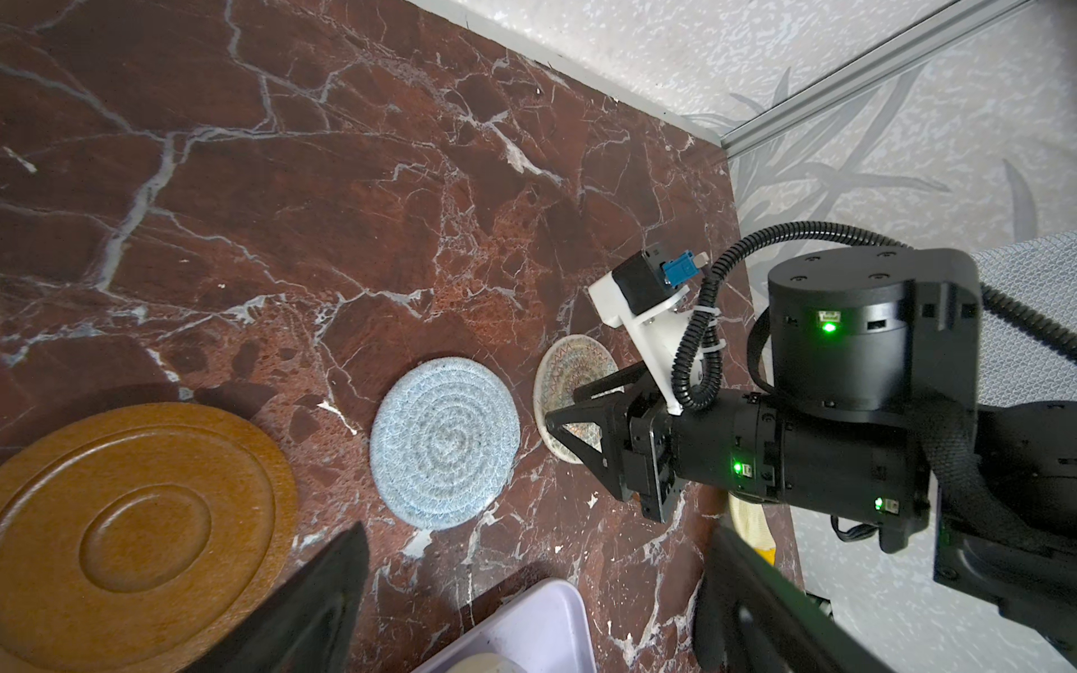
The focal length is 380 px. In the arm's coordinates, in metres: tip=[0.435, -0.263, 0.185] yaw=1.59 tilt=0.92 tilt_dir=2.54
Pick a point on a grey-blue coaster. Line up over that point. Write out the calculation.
Grey-blue coaster: at (446, 424)
Spot straight below the gripper: (359, 484)
Gap right in the picture ≈ 0.051 m
Gap up in the picture ≈ 0.033 m
Picture right, in the arm's axes = (cos(yaw), sin(yaw)) = (cos(1.59), sin(1.59)) = (-0.019, 1.000)
Picture up, in the arm's axes = (-sin(yaw), cos(yaw)) = (-1.000, -0.019)
Move = gap right × picture right + gap up × picture up = 0.051 × (-0.019, 1.000) + 0.033 × (-1.000, -0.019) = (-0.034, 0.050) m
New position = tip + move = (0.435, -0.263) + (-0.034, 0.050) = (0.401, -0.213) m
Length of the move = √((-0.034)² + 0.050²) = 0.060 m
Already lined up (within 0.02 m)? 0.060 ≥ 0.02, so no
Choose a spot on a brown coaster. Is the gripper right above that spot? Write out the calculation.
Brown coaster: at (147, 503)
Spot straight below the gripper: (359, 484)
Gap right in the picture ≈ -0.089 m
Gap up in the picture ≈ 0.000 m
Picture right, in the arm's axes = (cos(yaw), sin(yaw)) = (cos(1.59), sin(1.59)) = (-0.019, 1.000)
Picture up, in the arm's axes = (-sin(yaw), cos(yaw)) = (-1.000, -0.019)
Move = gap right × picture right + gap up × picture up = -0.089 × (-0.019, 1.000) + 0.000 × (-1.000, -0.019) = (0.002, -0.089) m
New position = tip + move = (0.435, -0.263) + (0.002, -0.089) = (0.437, -0.352) m
Length of the move = √(0.002² + (-0.089)²) = 0.089 m
Lined up (within 0.02 m)? 0.089 ≥ 0.02, so no
